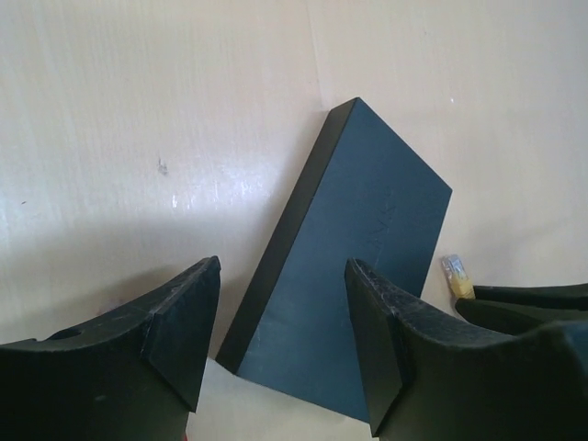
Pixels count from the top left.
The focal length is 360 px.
Give the straight-line distance between the yellow plug and the tool tip. Reply in plain English. Answer: The gap is 7.1 in.
